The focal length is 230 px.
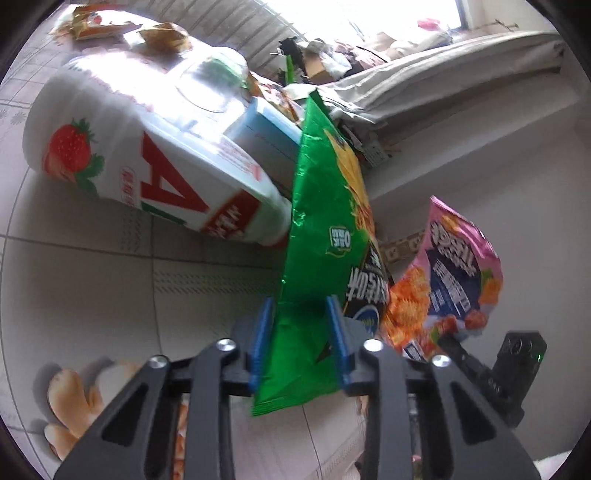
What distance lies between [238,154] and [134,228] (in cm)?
8.3

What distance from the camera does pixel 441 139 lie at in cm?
105.0

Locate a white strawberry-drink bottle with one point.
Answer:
(147, 155)

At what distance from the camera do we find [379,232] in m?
1.748

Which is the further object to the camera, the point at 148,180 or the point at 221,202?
the point at 221,202

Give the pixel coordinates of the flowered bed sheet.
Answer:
[92,280]

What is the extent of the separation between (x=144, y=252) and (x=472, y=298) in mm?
306

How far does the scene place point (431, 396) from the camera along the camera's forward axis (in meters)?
0.055

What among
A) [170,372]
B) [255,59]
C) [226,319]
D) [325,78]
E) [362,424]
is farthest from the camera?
[255,59]

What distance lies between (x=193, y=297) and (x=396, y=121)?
133.2 centimetres

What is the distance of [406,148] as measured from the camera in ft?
3.887

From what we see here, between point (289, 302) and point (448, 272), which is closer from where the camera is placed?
point (289, 302)

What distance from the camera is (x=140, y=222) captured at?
0.413ft

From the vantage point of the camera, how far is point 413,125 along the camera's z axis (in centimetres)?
112.5

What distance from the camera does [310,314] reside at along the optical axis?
12.1 cm

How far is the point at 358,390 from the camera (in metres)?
0.066

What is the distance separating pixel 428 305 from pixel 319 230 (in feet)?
0.735

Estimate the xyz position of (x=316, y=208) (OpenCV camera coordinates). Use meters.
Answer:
(0.012, -0.022, 0.122)

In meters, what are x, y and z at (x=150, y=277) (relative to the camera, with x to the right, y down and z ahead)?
(-0.091, 0.018, 0.121)

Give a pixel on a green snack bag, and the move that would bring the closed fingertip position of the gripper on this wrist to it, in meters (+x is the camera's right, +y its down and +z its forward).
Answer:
[325,236], offset (0.017, -0.042, -0.005)
